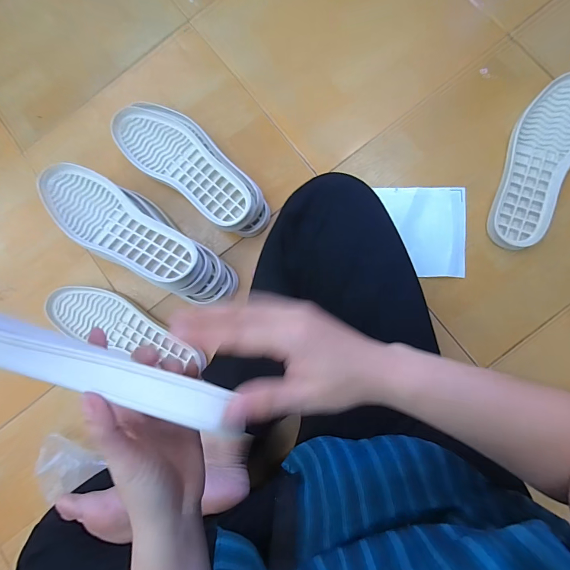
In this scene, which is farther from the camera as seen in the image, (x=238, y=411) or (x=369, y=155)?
(x=369, y=155)

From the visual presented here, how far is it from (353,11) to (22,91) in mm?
637

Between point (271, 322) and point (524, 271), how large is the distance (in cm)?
48.1

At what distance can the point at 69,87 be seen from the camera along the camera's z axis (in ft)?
2.127

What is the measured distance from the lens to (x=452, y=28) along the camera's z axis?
584 millimetres

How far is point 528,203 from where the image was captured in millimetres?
530

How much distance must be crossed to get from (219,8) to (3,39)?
1.415 ft

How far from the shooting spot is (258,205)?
53.1 cm

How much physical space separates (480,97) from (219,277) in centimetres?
52.1

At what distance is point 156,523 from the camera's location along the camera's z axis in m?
0.246

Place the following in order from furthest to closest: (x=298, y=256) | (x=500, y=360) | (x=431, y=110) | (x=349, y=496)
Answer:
(x=431, y=110) → (x=500, y=360) → (x=298, y=256) → (x=349, y=496)

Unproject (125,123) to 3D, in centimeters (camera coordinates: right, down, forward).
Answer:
(-26.6, -27.0, 57.0)

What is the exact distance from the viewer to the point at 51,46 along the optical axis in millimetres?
658

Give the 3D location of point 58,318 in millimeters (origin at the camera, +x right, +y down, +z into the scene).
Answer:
(-385, 56, 580)

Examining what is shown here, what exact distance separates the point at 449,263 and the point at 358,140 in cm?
25.5

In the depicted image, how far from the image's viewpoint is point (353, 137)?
0.585m

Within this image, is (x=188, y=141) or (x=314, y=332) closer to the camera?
(x=314, y=332)

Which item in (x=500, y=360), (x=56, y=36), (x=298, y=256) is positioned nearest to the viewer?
(x=298, y=256)

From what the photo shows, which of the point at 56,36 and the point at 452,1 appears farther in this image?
the point at 56,36

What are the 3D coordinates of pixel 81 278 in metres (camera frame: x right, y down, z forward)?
(-0.353, -0.012, 0.593)

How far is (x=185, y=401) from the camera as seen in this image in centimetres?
22.9

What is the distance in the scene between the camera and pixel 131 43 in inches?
25.61

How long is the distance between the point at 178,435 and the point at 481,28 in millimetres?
758
